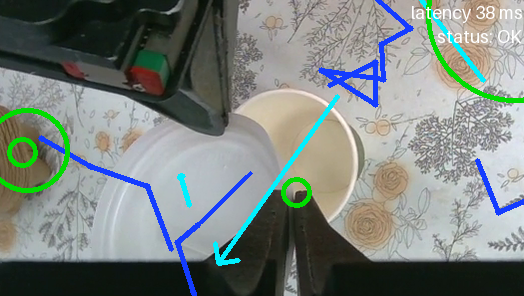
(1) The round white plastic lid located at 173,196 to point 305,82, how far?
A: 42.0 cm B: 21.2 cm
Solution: B: 21.2 cm
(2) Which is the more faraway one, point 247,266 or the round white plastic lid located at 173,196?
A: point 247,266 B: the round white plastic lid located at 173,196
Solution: B: the round white plastic lid located at 173,196
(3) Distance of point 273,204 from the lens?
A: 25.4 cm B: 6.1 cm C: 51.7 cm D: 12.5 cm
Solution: D: 12.5 cm
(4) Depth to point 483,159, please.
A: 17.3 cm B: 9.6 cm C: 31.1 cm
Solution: C: 31.1 cm
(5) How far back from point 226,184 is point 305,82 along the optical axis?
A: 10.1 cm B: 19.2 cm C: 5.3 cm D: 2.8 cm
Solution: B: 19.2 cm
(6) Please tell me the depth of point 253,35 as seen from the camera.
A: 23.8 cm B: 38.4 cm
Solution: B: 38.4 cm
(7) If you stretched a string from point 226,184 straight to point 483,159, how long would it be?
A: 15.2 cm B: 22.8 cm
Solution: B: 22.8 cm
